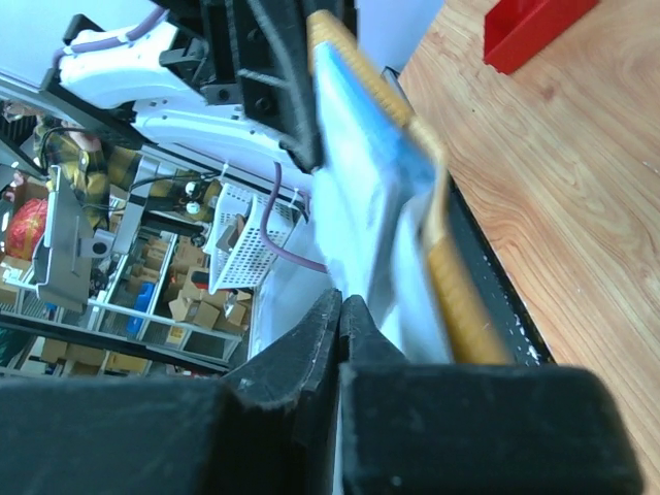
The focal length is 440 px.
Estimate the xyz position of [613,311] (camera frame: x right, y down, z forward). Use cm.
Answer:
(16.4, 3.7, 24.4)

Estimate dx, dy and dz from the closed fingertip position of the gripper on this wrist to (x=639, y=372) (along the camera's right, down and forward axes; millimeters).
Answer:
(158, 49, 70)

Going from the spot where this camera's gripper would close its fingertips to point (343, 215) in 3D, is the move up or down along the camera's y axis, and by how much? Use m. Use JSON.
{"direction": "up", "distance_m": 0.029}

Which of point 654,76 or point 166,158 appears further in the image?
point 166,158

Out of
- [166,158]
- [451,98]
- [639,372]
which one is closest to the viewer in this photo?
[639,372]

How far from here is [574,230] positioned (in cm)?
28.6

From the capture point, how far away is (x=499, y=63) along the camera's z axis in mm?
399

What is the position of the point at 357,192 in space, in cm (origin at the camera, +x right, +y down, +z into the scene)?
(0.9, -1.7, 13.9)

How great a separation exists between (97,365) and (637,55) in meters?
4.656

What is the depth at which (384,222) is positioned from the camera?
0.124 metres

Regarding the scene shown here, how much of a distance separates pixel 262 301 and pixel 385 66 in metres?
0.528

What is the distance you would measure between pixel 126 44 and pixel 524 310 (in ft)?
1.315

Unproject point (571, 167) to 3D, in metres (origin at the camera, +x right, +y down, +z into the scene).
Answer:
(0.175, -0.058, 0.306)

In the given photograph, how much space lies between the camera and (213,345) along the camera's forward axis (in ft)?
13.521

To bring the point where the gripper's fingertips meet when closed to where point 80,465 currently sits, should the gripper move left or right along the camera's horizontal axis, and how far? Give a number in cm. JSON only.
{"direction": "left", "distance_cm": 2.2}

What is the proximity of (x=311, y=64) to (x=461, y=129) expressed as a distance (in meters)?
0.339

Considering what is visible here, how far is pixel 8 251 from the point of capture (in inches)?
161.81

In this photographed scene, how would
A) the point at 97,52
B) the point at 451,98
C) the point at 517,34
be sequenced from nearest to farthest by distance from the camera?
the point at 517,34
the point at 97,52
the point at 451,98

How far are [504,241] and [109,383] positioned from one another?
0.349m

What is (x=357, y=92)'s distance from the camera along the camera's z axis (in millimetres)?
131

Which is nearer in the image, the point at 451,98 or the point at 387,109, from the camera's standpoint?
the point at 387,109

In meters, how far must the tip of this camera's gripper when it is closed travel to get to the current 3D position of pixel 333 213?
0.034

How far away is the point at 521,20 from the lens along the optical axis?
1.321ft

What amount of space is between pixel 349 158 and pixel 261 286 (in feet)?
2.920

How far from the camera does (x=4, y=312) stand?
4.034m

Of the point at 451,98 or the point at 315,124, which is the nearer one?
the point at 315,124

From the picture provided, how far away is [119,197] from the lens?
840mm
